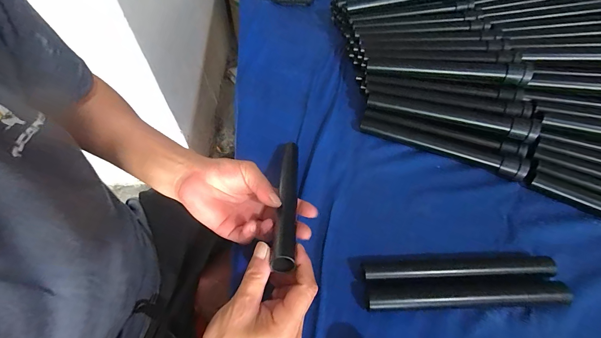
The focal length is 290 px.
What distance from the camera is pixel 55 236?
22.1cm

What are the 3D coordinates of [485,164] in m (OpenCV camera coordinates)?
(0.277, -0.006, 0.430)

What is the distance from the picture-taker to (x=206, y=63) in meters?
1.413

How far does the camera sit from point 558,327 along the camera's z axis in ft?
1.002

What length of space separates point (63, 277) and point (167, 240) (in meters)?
0.242

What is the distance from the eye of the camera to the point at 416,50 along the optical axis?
0.519 metres

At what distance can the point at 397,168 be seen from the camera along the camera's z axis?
0.445m

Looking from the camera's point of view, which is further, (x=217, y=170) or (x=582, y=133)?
(x=582, y=133)

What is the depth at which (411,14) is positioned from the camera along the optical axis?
584 millimetres

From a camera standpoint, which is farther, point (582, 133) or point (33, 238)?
point (582, 133)

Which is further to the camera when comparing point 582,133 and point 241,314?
point 582,133

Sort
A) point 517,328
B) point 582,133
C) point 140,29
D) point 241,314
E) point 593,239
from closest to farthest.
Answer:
point 241,314, point 517,328, point 593,239, point 582,133, point 140,29

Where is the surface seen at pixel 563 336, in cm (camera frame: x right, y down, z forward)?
(27.5, 17.5, 30.1)

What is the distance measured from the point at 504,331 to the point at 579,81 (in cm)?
42.4

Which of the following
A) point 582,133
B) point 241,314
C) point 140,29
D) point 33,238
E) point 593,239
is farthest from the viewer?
point 140,29

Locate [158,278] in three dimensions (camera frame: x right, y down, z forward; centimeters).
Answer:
(-19.5, 15.0, 39.7)

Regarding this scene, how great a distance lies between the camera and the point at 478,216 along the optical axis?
392 mm

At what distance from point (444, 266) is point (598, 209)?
0.808ft

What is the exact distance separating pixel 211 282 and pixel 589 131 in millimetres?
641

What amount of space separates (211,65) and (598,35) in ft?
4.607

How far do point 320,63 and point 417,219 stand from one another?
1.241ft

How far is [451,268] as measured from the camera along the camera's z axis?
1.105 ft

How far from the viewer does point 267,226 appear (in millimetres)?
312
